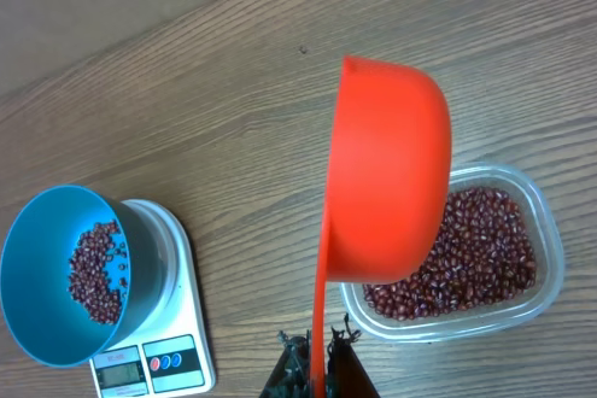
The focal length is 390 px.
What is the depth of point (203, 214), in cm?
43.6
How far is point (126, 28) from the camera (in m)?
0.480
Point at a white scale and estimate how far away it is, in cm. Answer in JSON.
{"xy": [156, 367], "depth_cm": 41.7}
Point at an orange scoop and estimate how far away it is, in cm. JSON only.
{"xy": [392, 133], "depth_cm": 9.0}
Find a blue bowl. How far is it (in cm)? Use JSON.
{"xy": [62, 338], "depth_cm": 38.7}
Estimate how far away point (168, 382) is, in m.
0.413
